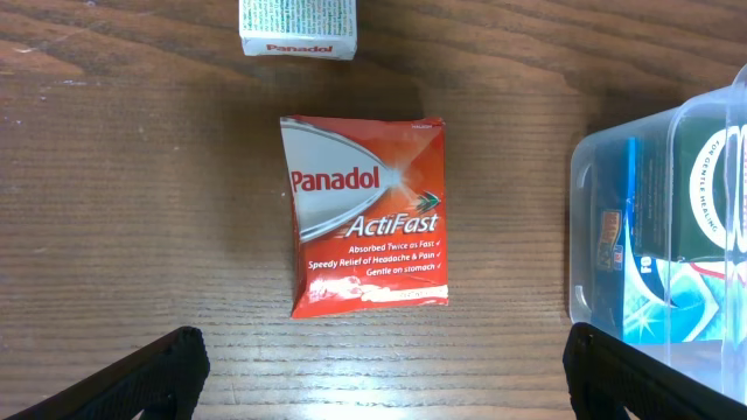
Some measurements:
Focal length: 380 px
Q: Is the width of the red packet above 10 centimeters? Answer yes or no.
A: No
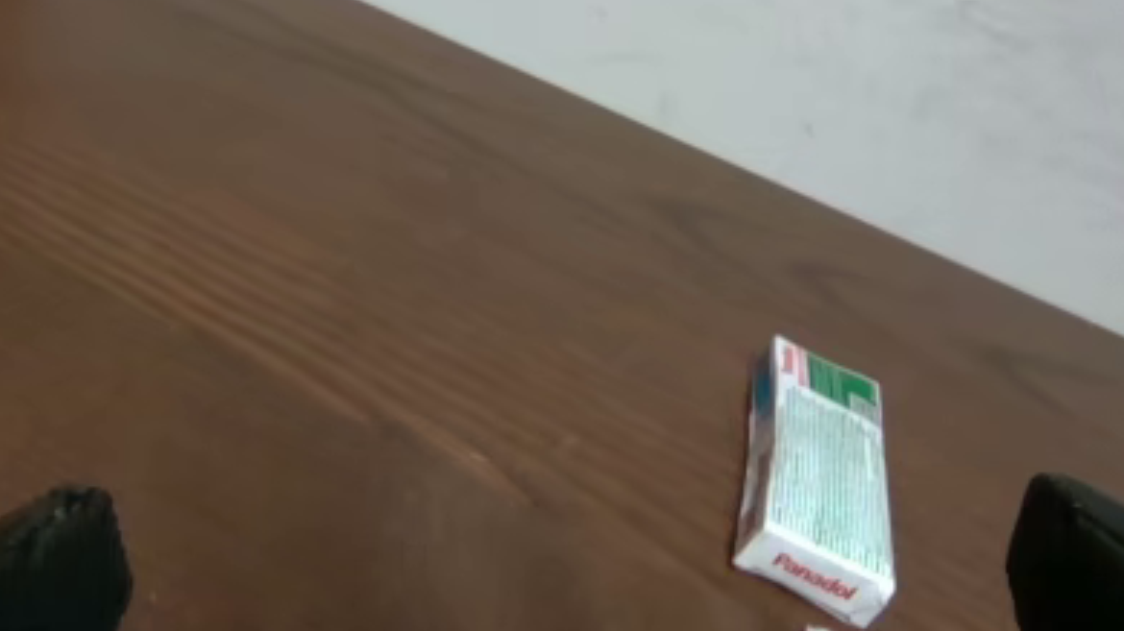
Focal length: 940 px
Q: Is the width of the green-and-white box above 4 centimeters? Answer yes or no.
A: Yes
